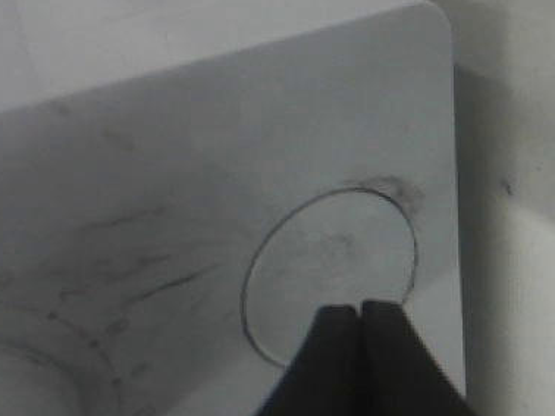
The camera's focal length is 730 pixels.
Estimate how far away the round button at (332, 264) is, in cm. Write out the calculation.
Physical size ≈ 3.4 cm
Endpoints: (242, 313), (408, 224)
Size in pixels = sqrt((408 - 242)^2 + (313 - 224)^2) = 188 px
Depth = focal length * physical size / size in pixels = 730 * 3.4 / 188 = 13.2 cm
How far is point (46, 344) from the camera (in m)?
0.106
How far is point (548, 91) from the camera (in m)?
0.138
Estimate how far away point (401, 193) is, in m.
0.133
